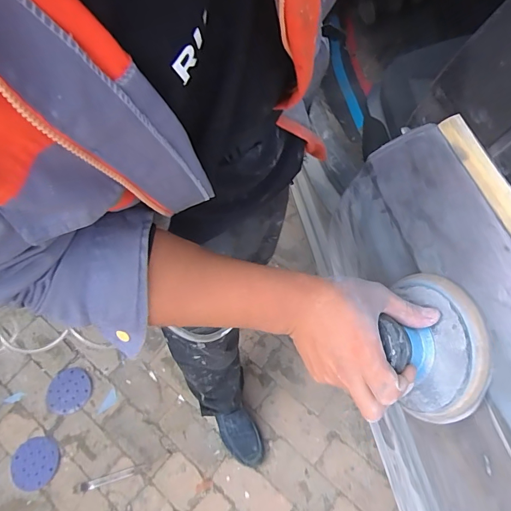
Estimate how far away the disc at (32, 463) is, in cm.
121.2
